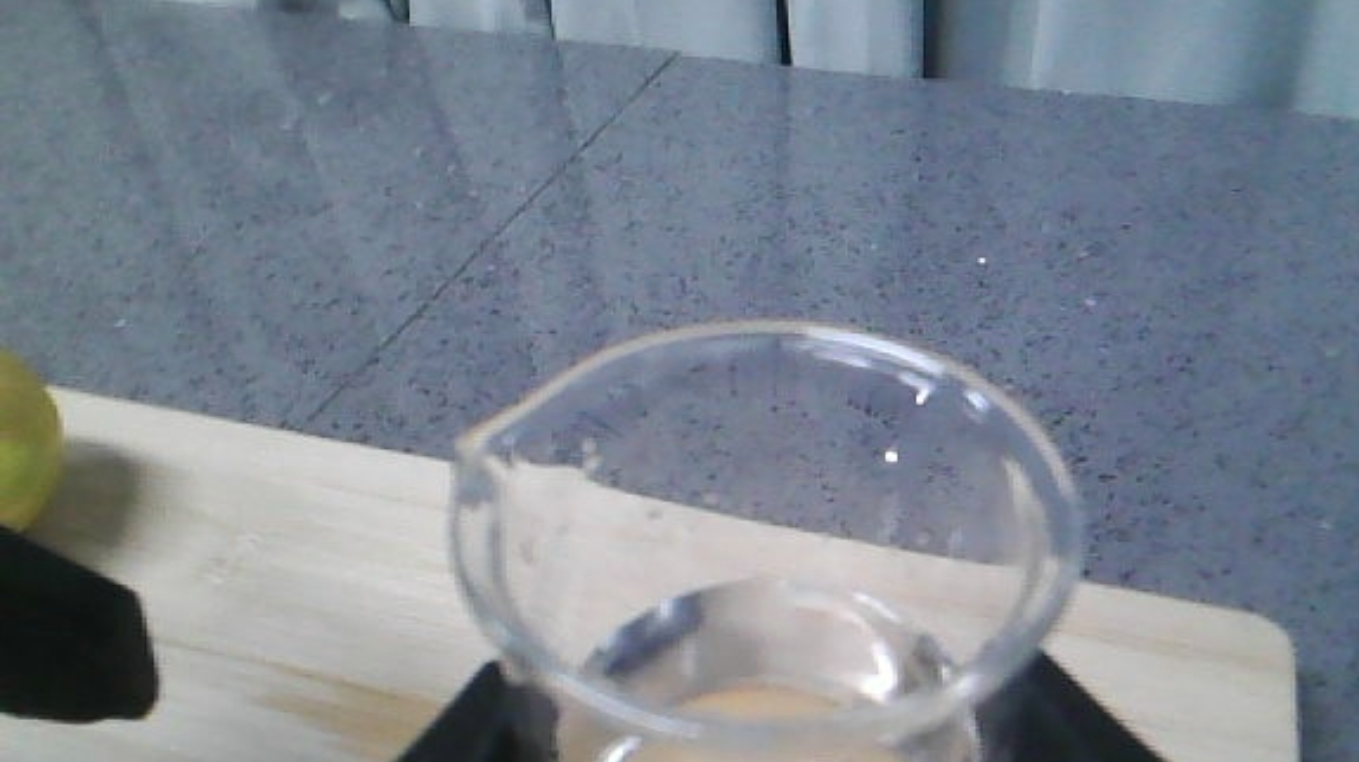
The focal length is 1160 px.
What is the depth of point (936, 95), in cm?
51.8
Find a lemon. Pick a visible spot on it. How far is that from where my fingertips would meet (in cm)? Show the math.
Where the fingertips would meet: pixel (773, 737), depth: about 11.7 cm
Lemon: pixel (29, 412), depth: about 26.8 cm
Forward = object depth - fingertip depth = 26.8 - 11.7 = 15.1 cm
Right of the fingertips: about -17.0 cm
Down from the fingertips: about -3.4 cm
Total distance = sqrt(forward^2 + right^2 + down^2) = sqrt(15.1^2 + (-17.0)^2 + (-3.4)^2) = 23.0 cm
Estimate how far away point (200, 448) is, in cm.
31.1
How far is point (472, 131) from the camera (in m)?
0.503
